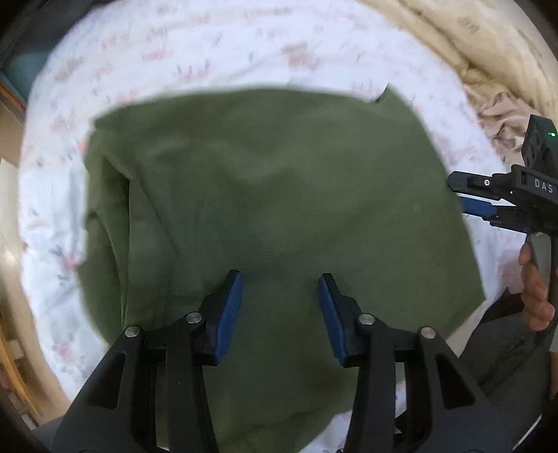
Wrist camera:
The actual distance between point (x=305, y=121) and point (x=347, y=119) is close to 4.1 cm.
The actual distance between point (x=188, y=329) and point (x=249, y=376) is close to 6.1 cm.
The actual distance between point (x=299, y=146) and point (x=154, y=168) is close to 10.0 cm.
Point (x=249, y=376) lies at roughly 10.1 cm from the camera.
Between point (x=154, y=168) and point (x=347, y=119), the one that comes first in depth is point (x=154, y=168).
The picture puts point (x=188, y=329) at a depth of 6.8 cm.
